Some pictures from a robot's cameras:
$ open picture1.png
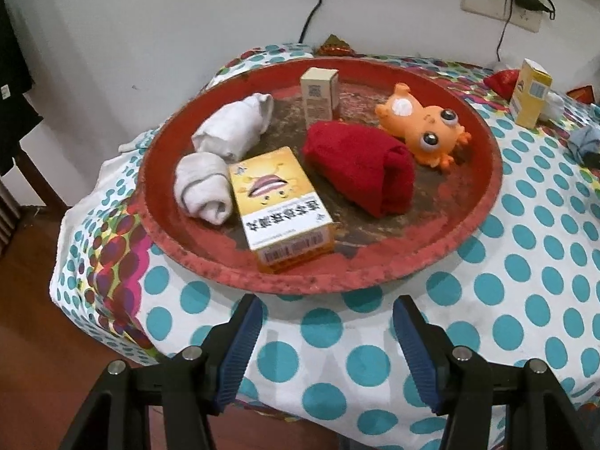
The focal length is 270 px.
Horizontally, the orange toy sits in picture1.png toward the right.
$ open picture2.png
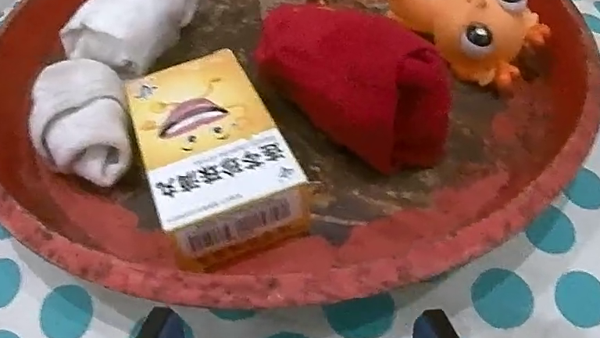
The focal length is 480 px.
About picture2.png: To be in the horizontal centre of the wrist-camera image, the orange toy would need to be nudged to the left.
